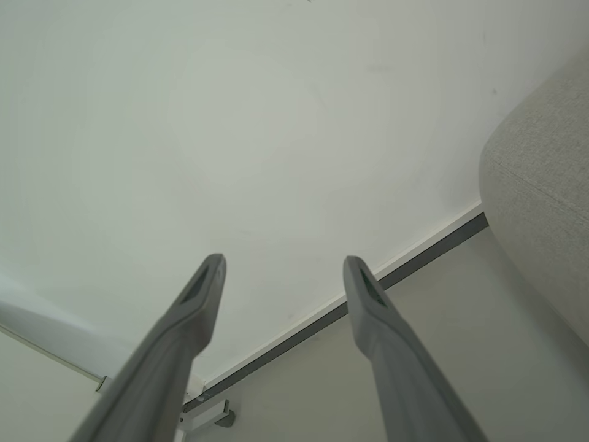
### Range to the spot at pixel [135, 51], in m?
0.524 meters

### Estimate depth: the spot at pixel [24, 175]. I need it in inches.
24.9 inches

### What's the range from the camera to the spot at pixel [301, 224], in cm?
68.7 centimeters

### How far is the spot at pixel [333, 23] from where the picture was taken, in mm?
504 millimeters

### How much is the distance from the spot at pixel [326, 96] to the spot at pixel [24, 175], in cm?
65.9 centimeters

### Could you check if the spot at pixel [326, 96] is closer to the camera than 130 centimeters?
yep

